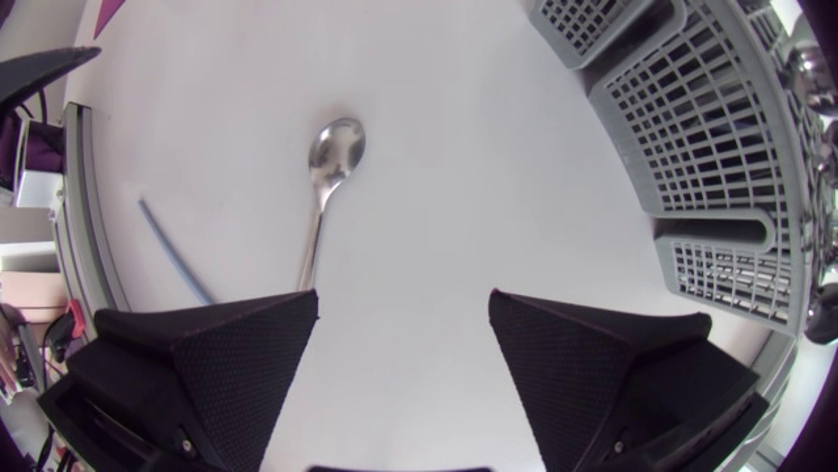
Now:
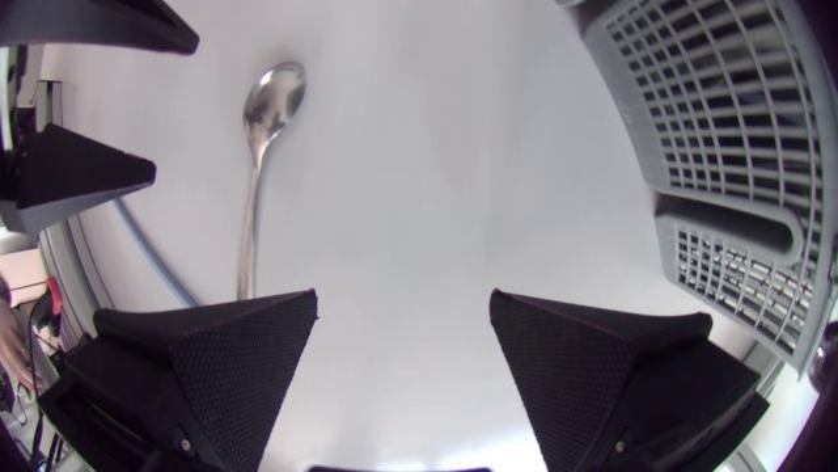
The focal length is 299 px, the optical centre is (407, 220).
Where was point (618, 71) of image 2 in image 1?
[617, 122]
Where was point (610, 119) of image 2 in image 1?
[612, 162]
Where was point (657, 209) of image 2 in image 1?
[656, 232]
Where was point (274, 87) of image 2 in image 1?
[335, 141]
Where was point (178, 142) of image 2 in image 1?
[235, 180]
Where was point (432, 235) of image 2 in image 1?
[474, 266]
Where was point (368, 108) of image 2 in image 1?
[419, 160]
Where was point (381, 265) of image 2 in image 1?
[431, 293]
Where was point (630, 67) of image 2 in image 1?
[626, 118]
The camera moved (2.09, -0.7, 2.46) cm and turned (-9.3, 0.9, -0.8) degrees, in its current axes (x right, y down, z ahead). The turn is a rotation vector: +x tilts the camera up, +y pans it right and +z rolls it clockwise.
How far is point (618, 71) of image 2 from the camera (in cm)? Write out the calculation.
Match in image 1: (617, 122)
Lens distortion: too large to triangulate
Estimated depth ≈ 9.6 cm
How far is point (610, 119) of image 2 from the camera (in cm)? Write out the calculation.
Match in image 1: (612, 162)
Lens distortion: too large to triangulate
Estimated depth ≈ 11.4 cm
